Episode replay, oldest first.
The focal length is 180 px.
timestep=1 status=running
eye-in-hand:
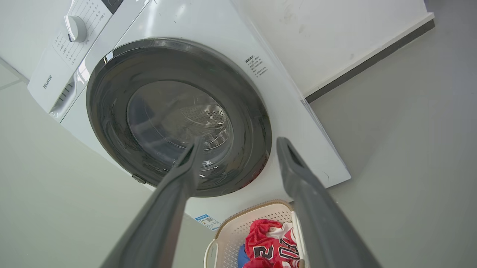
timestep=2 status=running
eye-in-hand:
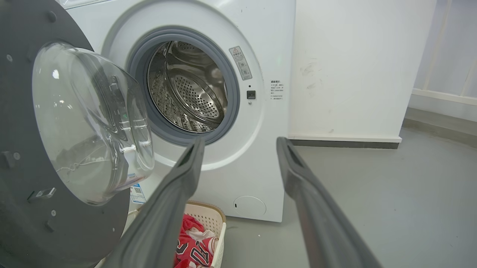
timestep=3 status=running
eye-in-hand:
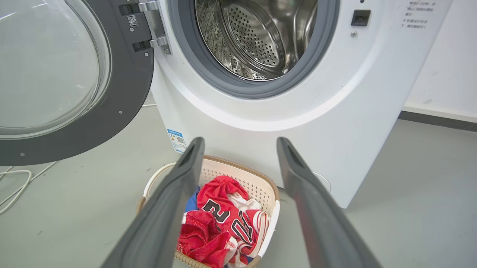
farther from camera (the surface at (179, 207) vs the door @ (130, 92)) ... The door @ (130, 92)
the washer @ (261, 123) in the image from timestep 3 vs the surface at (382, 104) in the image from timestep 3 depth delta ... 0.157 meters
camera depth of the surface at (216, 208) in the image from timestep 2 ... 0.564 meters
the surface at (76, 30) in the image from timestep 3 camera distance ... 0.325 meters
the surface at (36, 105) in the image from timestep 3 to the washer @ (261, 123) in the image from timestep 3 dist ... 0.467 meters
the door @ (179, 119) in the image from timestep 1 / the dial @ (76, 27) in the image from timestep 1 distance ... 0.301 meters
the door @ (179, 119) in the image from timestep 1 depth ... 0.543 meters
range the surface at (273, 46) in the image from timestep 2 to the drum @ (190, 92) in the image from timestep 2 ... 0.610 meters
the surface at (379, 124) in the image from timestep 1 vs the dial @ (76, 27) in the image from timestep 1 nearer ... The dial @ (76, 27) in the image from timestep 1
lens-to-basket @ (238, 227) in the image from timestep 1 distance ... 0.642 meters
